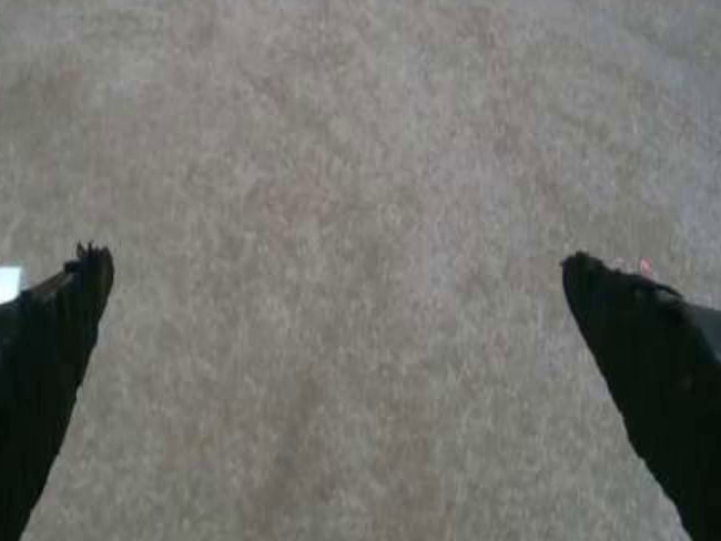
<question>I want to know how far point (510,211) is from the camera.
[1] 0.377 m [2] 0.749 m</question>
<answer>1</answer>
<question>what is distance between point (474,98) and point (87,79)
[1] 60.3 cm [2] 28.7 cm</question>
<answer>2</answer>
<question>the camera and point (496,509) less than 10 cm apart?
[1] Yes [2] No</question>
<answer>2</answer>
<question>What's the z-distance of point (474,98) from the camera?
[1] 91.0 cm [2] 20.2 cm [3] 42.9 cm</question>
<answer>3</answer>
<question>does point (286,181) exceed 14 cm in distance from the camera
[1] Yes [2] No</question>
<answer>1</answer>
